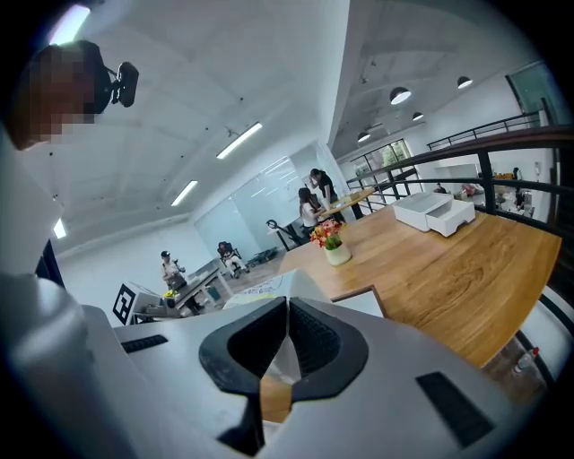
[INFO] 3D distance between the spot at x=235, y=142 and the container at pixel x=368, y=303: 10.6 ft
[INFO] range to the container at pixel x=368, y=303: 0.7 ft
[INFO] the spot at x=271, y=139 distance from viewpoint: 10.8 ft
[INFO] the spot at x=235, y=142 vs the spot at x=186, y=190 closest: the spot at x=235, y=142
